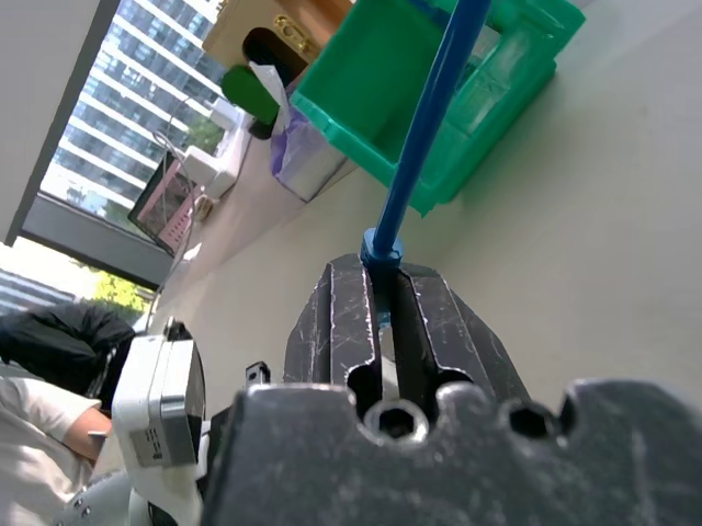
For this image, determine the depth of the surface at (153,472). ~17.7 centimetres.
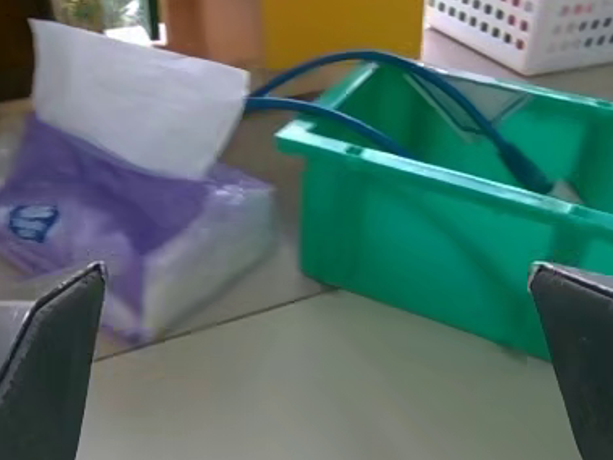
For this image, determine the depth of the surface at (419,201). ~25.7 centimetres.
